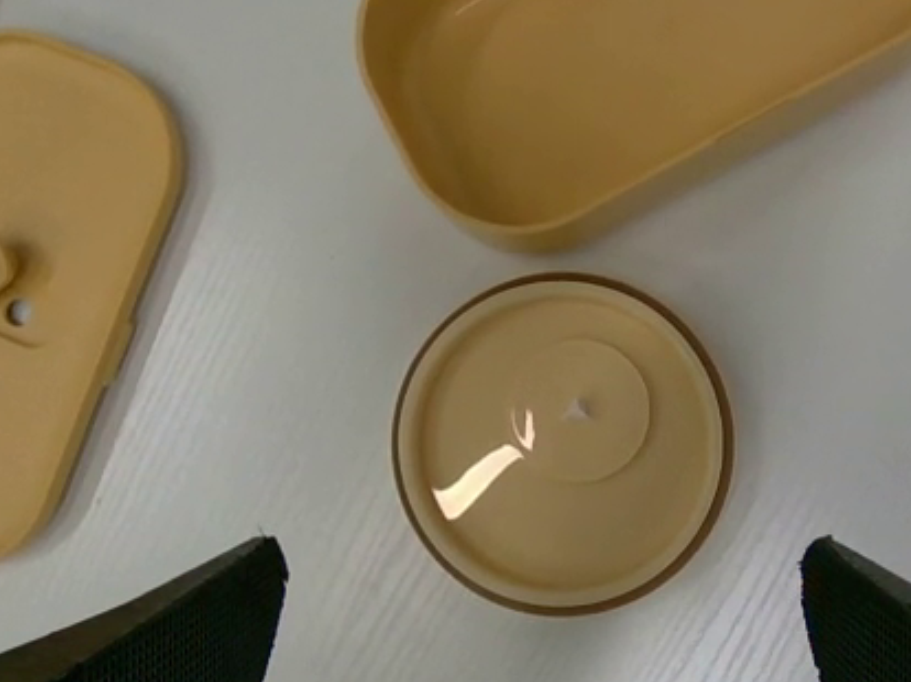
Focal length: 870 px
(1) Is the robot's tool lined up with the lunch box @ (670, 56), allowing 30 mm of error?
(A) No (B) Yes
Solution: A
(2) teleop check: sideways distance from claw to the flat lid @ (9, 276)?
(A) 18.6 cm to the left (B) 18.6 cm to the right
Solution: A
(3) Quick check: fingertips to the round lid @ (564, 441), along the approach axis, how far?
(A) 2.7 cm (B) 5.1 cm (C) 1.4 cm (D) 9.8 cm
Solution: D
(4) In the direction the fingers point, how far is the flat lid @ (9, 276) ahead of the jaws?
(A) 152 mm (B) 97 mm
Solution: A
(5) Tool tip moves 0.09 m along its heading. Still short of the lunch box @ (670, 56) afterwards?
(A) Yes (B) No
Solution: A
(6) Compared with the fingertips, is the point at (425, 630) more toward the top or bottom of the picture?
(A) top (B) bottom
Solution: B
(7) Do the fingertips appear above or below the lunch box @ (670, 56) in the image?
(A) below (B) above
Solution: A
